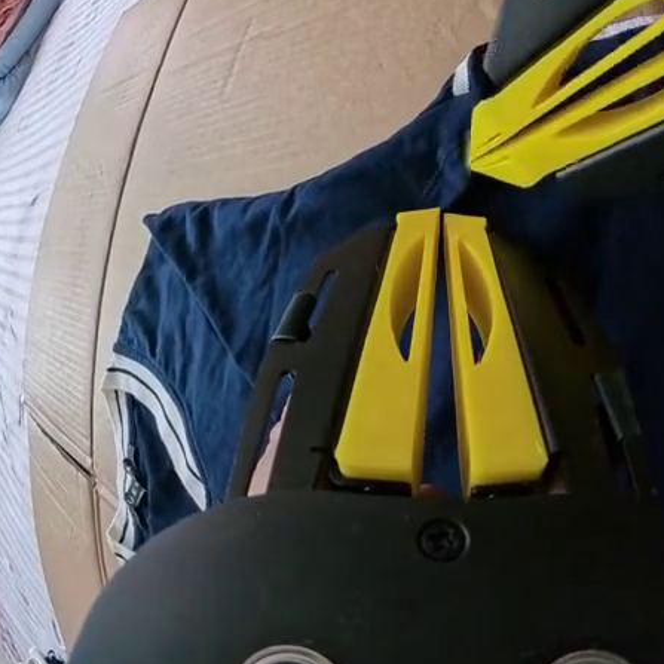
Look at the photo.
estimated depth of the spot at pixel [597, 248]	18.6 cm.
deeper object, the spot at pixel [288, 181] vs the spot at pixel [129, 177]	The spot at pixel [129, 177].
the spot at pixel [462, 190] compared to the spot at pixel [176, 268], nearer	The spot at pixel [462, 190].
